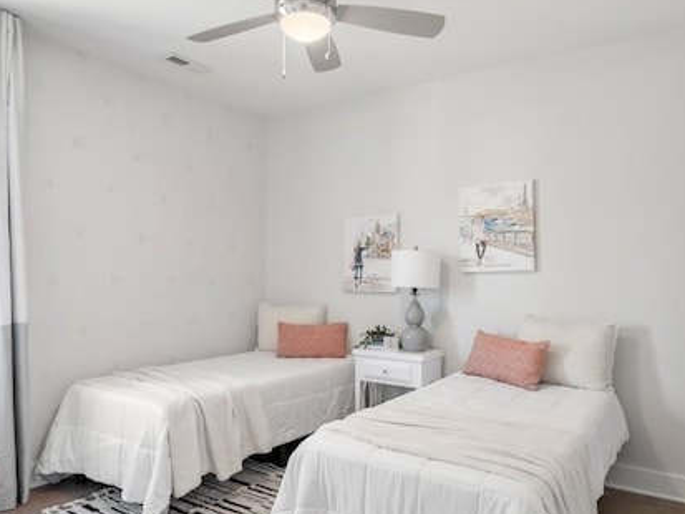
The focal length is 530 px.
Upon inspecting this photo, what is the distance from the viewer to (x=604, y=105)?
10.7 ft

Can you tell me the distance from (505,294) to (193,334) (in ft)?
7.59

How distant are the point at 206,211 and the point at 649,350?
3.21 m

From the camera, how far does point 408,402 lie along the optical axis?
2614 millimetres

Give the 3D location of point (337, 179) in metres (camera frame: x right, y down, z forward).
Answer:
(-0.04, -0.63, 4.40)

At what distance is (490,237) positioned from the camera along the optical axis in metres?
3.61

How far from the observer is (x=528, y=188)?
3468mm

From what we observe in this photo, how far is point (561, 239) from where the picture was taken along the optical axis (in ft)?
11.0

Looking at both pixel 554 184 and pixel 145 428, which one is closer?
pixel 145 428

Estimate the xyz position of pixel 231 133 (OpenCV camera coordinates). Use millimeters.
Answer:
(-914, -1014, 4471)

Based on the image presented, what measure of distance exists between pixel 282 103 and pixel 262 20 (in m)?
2.08

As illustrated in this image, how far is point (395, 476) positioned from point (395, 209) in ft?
8.26

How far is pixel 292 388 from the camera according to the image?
3420mm

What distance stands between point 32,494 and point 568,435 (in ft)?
9.52

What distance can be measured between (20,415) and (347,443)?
196 centimetres

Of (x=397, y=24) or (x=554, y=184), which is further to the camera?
(x=554, y=184)

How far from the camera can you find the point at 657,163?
10.1 feet

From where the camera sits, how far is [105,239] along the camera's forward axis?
3.51 meters

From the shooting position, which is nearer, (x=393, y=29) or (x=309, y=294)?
(x=393, y=29)

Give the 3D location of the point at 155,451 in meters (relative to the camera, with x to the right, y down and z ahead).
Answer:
(-0.94, 0.98, 2.64)

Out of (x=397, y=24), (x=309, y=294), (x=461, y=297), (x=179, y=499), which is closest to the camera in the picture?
(x=397, y=24)

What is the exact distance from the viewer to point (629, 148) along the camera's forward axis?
3.16m

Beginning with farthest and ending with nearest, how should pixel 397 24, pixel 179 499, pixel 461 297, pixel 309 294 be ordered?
pixel 309 294 > pixel 461 297 > pixel 179 499 > pixel 397 24
